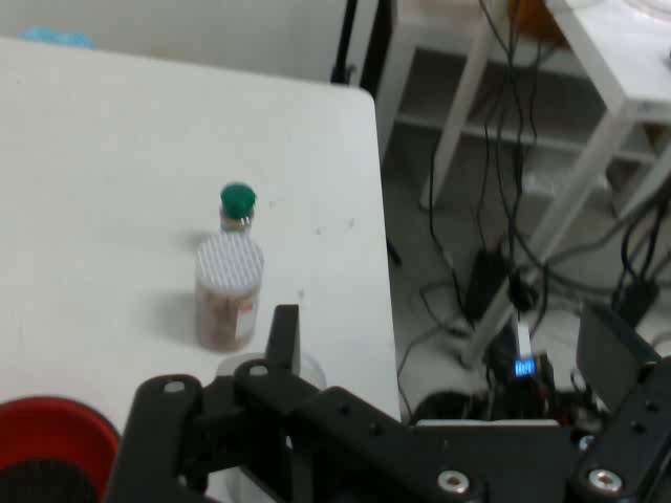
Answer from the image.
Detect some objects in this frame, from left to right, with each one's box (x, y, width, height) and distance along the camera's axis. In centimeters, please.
red bowl: [0, 397, 118, 101]; 55.0 cm
white side table: [0, 39, 399, 391]; 80.6 cm
blue plastic bag: [19, 27, 75, 22]; 105.0 cm
clear plastic container: [196, 233, 67, 118]; 59.2 cm
bottle with green cap: [220, 182, 36, 50]; 67.1 cm
white side table: [376, 0, 280, 206]; 174.9 cm
white side table: [462, 0, 209, 365]; 84.8 cm
black power adapter: [464, 248, 46, 74]; 151.9 cm
orange object: [507, 0, 57, 43]; 134.7 cm

